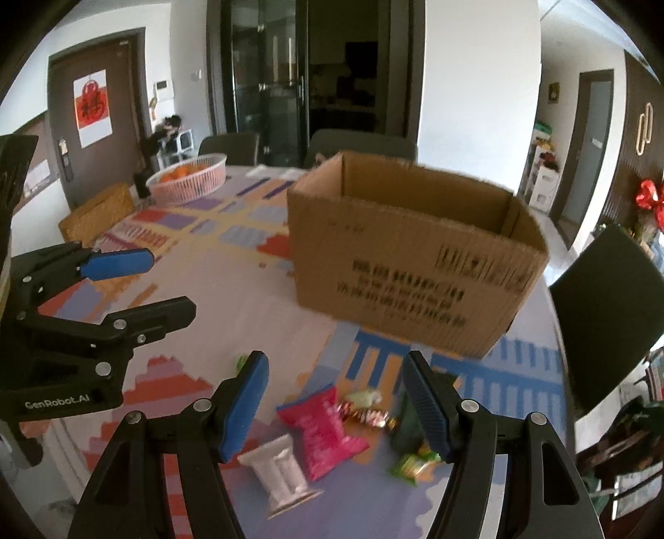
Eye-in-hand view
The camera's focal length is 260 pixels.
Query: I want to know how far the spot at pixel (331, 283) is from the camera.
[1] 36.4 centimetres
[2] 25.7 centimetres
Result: [2] 25.7 centimetres
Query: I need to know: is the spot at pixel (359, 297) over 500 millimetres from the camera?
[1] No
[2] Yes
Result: [1] No
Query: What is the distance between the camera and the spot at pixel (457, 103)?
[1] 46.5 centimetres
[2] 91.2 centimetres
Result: [2] 91.2 centimetres
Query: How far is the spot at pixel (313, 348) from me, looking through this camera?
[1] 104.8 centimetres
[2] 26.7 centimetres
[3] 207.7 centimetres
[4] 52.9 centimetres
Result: [2] 26.7 centimetres
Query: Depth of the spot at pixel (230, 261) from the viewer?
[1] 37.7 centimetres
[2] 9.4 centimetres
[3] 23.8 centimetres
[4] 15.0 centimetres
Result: [1] 37.7 centimetres
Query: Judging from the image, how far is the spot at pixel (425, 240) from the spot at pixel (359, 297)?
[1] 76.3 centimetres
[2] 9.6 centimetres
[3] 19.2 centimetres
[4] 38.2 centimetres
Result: [2] 9.6 centimetres
